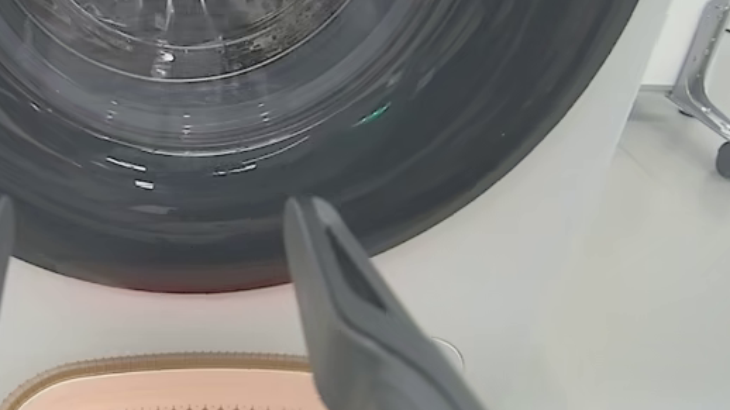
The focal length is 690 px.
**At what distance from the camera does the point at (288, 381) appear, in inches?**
It's 20.1 inches away.

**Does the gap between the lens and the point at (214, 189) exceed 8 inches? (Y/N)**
Y.

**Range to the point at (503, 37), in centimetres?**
39.2 centimetres, roughly.

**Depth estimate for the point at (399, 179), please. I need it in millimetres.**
It's about 420 millimetres away.

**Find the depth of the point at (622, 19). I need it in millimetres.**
About 389 millimetres.

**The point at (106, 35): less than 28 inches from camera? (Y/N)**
Y.

